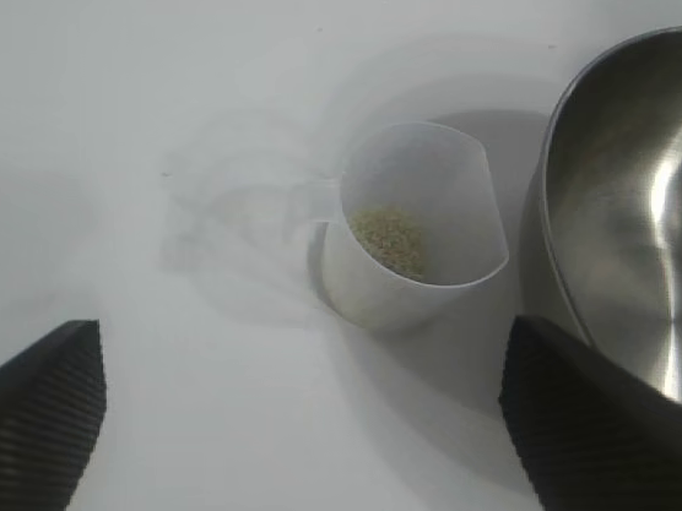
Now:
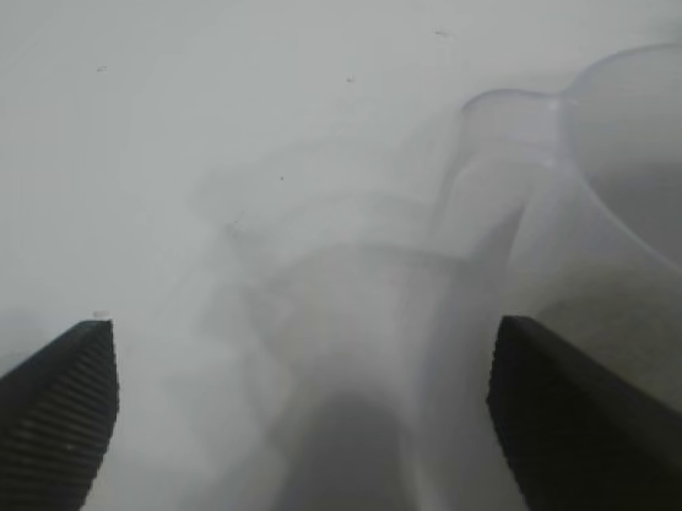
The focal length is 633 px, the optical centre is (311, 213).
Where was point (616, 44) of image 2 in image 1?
[489, 15]
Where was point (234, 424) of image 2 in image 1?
[227, 240]
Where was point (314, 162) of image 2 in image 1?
[278, 90]
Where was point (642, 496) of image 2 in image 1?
on the gripper
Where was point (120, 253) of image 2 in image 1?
[161, 142]
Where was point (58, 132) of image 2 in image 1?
[113, 53]
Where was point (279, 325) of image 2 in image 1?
[251, 192]
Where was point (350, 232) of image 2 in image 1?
[295, 140]
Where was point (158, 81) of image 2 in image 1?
[177, 16]
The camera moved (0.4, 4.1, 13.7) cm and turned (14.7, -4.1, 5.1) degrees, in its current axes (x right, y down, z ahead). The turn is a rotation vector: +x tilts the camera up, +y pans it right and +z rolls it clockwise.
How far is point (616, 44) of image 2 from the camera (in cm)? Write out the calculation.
In image 1: (489, 15)
Lens distortion: small
Corrected for the turn = (489, 15) rotated by (-14.7, 4.1, -5.1) degrees = (518, 165)
Disparity in y = 165 - 44 = 121 px
Pixels from centre = 165 - 213 = -48 px
Depth = (focal length * move down - pixels from centre * move ahead) / disparity = (633 * 4.1 - (-48) * 13.7) / 121 = (2595.3 - (-657.6)) / 121 = 3252.9 / 121 = 26.9 cm
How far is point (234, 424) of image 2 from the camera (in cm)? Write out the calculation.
In image 1: (227, 240)
Lens distortion: small
Corrected for the turn = (227, 240) rotated by (-14.7, 4.1, -5.1) degrees = (280, 413)
Disparity in x = 280 - 234 = 46 px
Pixels from centre = 280 - 311 = -31 px
Depth = (focal length * move right - pixels from centre * move ahead) / disparity = (633 * 0.4 - (-31) * 13.7) / 46 = (253.2 - (-424.7)) / 46 = 677.9 / 46 = 14.7 cm
